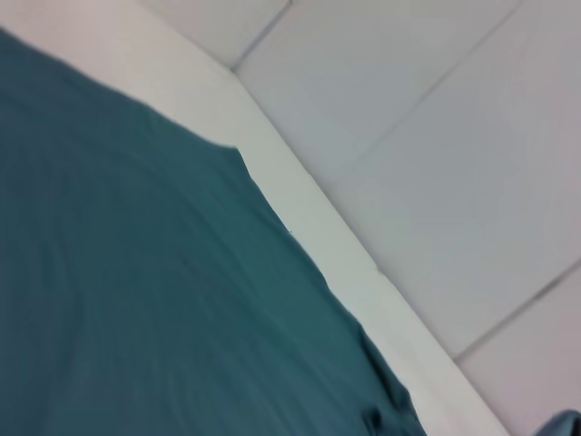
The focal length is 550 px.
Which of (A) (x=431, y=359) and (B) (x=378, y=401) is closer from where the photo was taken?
(B) (x=378, y=401)

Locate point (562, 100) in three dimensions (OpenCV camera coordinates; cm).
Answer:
(44.0, -19.2, 88.5)

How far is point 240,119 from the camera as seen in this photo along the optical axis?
986 millimetres

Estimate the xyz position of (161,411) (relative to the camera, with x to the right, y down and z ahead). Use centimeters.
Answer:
(-6.9, 10.6, 31.1)

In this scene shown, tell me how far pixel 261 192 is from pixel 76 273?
0.440 m

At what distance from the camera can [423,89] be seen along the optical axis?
101.2 centimetres

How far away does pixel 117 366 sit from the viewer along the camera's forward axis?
0.311 meters

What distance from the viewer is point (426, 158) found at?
987mm

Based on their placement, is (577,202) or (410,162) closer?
(577,202)

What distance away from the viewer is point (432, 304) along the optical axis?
937 mm

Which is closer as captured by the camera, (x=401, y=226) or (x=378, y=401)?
(x=378, y=401)

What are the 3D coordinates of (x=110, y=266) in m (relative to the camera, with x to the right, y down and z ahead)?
(-0.117, 0.030, 0.374)

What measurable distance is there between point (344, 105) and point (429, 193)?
0.845 ft

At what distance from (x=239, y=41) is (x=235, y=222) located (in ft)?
2.359

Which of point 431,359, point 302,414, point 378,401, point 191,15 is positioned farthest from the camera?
point 191,15

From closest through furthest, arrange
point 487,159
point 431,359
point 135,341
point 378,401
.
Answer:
point 135,341
point 378,401
point 431,359
point 487,159

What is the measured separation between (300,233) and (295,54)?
1.817ft

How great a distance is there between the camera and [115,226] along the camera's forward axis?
16.37 inches

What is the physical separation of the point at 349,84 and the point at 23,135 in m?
0.787

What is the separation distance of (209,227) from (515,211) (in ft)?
1.858

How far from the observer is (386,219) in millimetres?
1008

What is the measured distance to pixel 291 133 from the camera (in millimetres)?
1151

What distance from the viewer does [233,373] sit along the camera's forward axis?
0.391 meters
